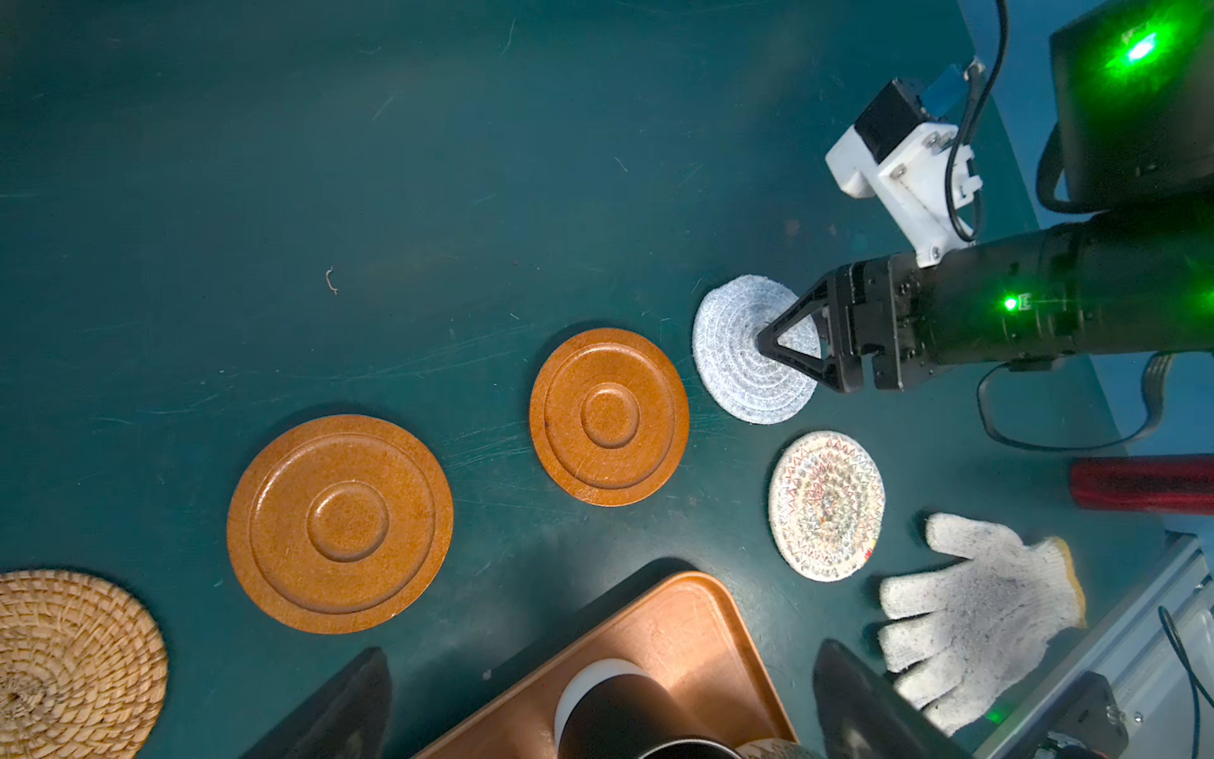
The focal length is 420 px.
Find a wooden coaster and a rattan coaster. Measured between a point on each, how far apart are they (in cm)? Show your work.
Wooden coaster: at (609, 396), depth ≈ 28.0 cm
Rattan coaster: at (98, 646), depth ≈ 20.1 cm
Offset across the image ≈ 27.0 cm
Depth offset = 28.0 - 20.1 = 7.9 cm
Distance = √(offset across the image² + depth offset²) = √(27.0² + 7.9²) = 28.1 cm
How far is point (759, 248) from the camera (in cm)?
32.8
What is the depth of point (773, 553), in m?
0.314
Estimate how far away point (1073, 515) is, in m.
0.408
